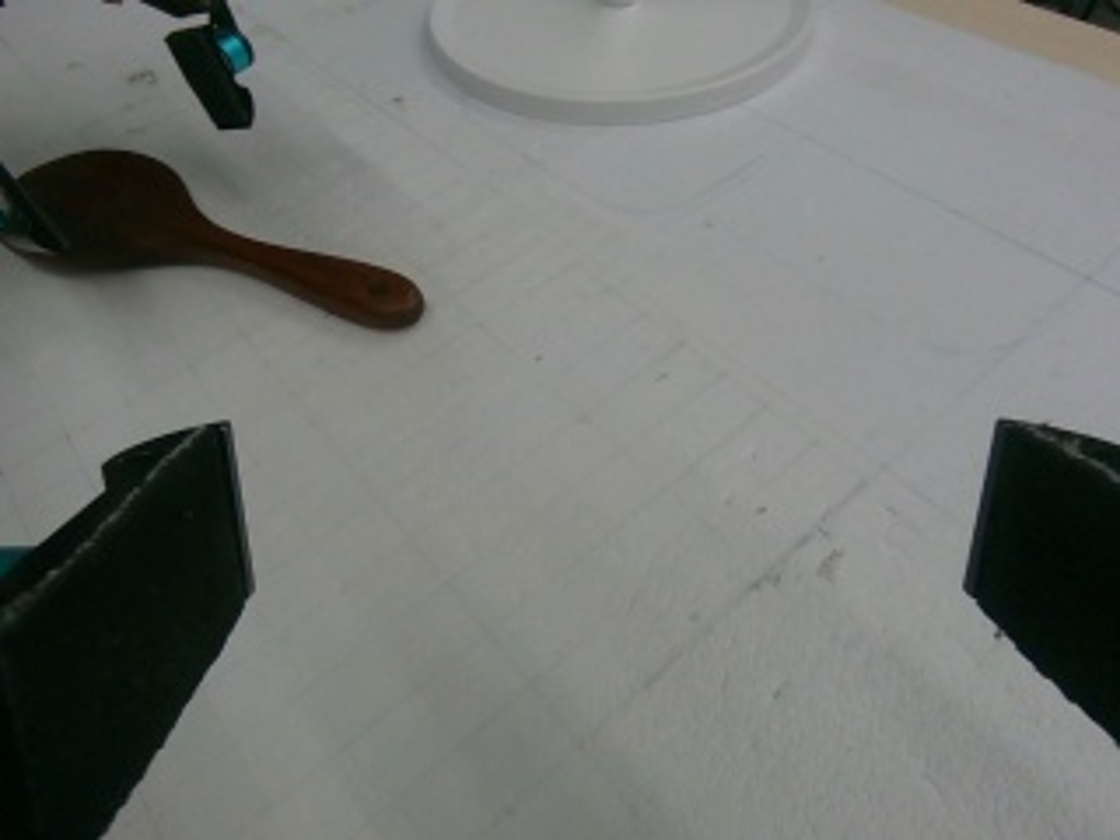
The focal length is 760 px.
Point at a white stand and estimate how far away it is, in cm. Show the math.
Location: (603, 61)
Opposite edges: (442, 63), (792, 63)
Size in pixels = 792 − 442 = 350 px
Real size ≈ 17.4 cm
Distance from the camera = focal length × real size / size in pixels = 760 × 17.4 / 350 = 37.8 cm
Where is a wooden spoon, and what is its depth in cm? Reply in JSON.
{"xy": [113, 201], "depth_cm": 33.2}
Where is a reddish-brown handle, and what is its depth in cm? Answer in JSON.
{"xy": [358, 288], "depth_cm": 28.8}
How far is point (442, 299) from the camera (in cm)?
29.7
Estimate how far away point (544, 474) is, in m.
0.245
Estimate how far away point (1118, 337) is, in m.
0.259
